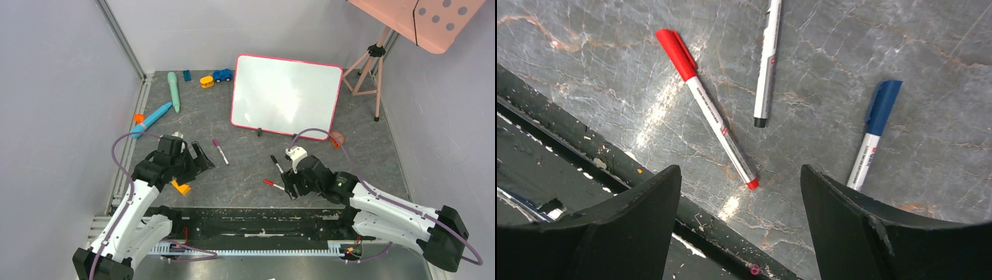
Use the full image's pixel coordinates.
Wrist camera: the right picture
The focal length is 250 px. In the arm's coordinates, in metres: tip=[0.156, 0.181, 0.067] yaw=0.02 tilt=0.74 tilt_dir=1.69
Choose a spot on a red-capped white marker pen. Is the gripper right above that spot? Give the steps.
Red-capped white marker pen: at (707, 112)
Where the gripper would land: (748, 151)
Gap right in the picture: about -0.030 m
Gap up in the picture: about 0.033 m
Picture right, in the arm's axes = (cos(yaw), sin(yaw)) = (cos(0.02), sin(0.02)) = (1.000, 0.020)
Picture up, in the arm's axes = (-sin(yaw), cos(yaw)) = (-0.020, 1.000)
Move = gap right * picture right + gap up * picture up = -0.030 * (1.000, 0.020) + 0.033 * (-0.020, 1.000) = (-0.031, 0.032) m
Target = tip + move = (0.156, 0.181) + (-0.031, 0.032) = (0.125, 0.213) m
Length of the move = sqrt((-0.031)^2 + 0.032^2) = 0.045 m
Lined up (within 0.02 m)? 0.045 >= 0.02, so no
